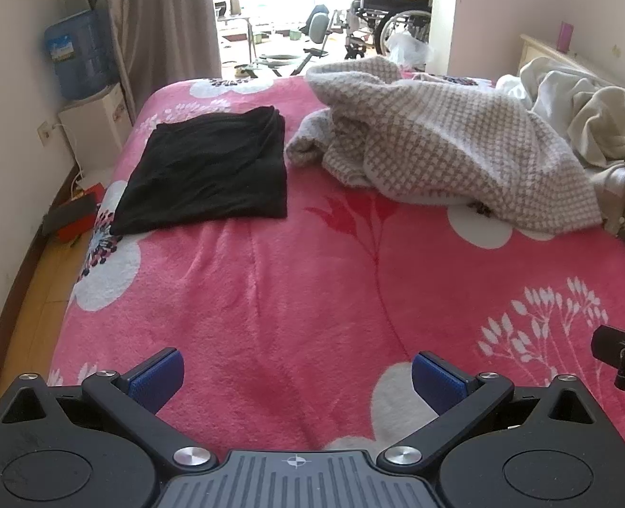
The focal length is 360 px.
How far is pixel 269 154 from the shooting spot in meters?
0.565

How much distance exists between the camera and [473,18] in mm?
1338

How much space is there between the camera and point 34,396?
69 mm

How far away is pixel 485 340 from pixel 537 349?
64mm

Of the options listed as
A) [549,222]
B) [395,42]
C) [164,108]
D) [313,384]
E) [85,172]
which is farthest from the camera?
[395,42]

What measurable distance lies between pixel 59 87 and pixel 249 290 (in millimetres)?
1425

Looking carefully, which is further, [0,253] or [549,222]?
[0,253]

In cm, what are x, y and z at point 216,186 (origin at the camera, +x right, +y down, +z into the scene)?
(-14.3, -10.3, 51.6)

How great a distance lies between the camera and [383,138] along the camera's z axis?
455 millimetres

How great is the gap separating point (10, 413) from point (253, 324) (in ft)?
1.002

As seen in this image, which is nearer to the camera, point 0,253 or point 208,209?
point 208,209

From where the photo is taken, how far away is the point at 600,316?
0.330m

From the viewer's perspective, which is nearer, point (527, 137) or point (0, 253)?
point (527, 137)

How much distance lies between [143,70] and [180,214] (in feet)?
4.266

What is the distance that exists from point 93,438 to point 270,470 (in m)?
0.038

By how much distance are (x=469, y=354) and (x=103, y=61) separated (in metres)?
1.591

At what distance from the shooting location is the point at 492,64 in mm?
1482

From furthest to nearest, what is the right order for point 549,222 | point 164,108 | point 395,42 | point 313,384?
point 395,42 > point 164,108 > point 549,222 > point 313,384

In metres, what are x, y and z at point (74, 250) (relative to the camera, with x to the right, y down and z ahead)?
(-0.904, -0.025, 1.136)

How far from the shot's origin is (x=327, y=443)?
0.867 feet

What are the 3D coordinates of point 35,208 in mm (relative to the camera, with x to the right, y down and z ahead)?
(-1016, -185, 1010)

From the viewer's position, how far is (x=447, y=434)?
0.067 m

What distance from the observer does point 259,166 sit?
21.34 inches
